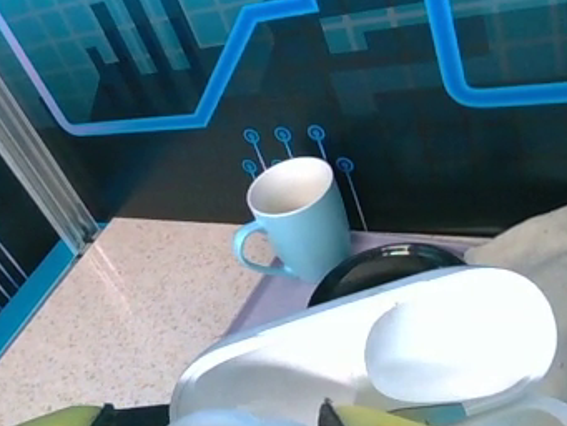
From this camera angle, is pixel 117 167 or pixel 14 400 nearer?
pixel 14 400

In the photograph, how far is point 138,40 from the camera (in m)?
0.640

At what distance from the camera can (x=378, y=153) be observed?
62.1 cm

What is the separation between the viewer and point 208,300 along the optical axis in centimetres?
69.0

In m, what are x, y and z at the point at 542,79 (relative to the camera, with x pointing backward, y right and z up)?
(-0.509, 0.193, 0.101)

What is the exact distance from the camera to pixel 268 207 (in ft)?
2.056

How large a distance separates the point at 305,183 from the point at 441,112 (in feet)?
0.468

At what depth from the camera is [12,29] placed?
2.302 feet

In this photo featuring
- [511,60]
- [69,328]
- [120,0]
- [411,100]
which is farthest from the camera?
[69,328]

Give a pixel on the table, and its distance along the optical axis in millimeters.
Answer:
(155, 307), 708 millimeters

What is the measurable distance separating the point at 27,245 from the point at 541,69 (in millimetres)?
656

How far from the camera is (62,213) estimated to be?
87.6cm

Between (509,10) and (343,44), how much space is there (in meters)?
0.132

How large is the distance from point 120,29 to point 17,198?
320 millimetres

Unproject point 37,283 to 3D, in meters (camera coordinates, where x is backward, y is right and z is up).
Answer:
(-0.842, -0.329, -0.095)

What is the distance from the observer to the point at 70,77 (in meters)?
0.718

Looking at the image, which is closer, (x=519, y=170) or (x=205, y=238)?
(x=519, y=170)

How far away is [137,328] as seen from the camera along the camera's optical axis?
0.692m
